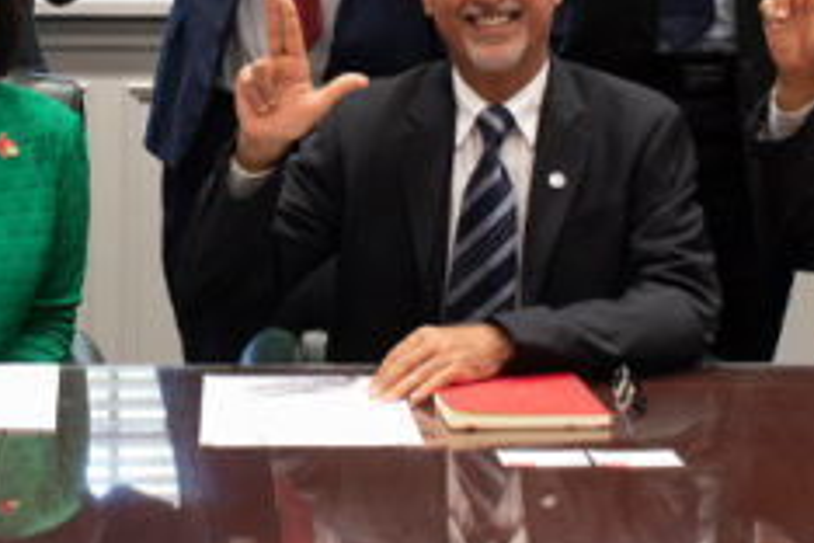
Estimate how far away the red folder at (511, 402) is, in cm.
191.9
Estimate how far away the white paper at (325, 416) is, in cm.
192.9
